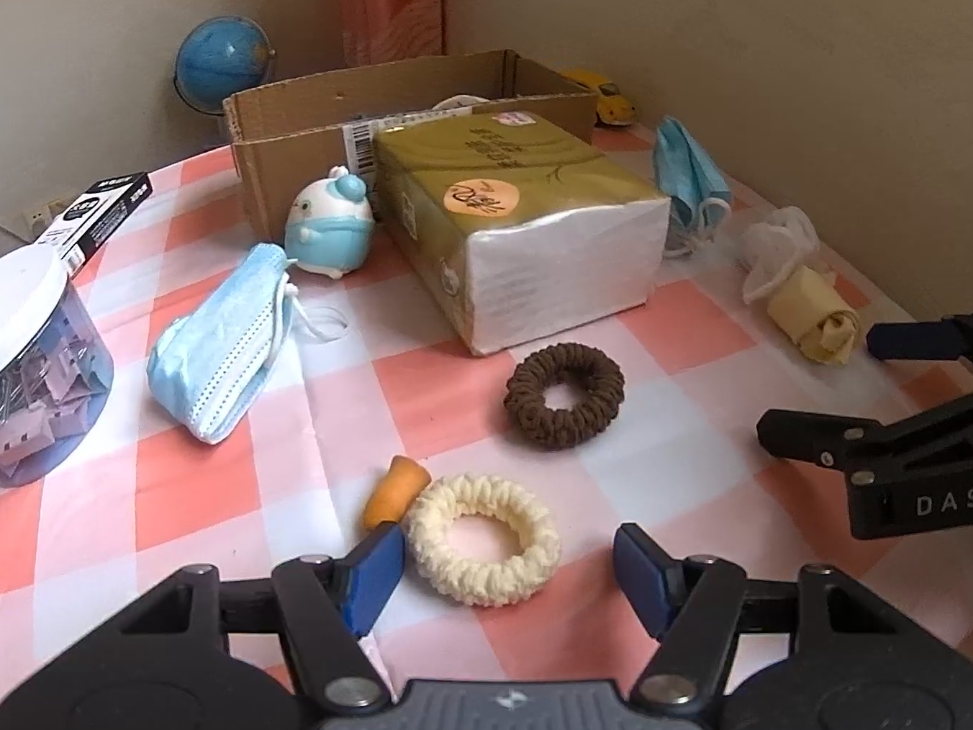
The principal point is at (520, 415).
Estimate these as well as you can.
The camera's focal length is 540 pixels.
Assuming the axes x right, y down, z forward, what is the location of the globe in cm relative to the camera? (-53.6, -66.8, 75.0)
